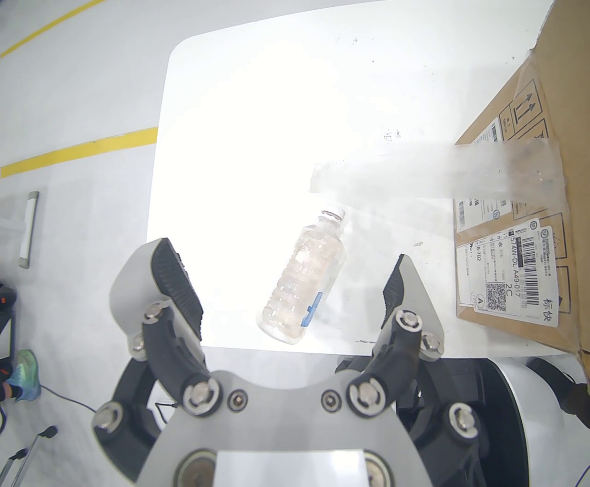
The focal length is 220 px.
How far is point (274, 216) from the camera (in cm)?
34.2
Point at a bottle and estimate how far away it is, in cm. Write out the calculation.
Position in the image: (301, 281)
Opposite edges: (275, 338), (342, 210)
Span in pixels = √((342 - 275)² + (338 - 210)²) = 144 px
Real span ≈ 18.0 cm
Depth = focal length · real span / span in pixels = 220 · 18.0 / 144 = 27.5 cm
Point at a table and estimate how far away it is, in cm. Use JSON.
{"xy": [259, 92], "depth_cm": 37.8}
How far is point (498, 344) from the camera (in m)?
0.262
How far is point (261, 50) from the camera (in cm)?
39.0
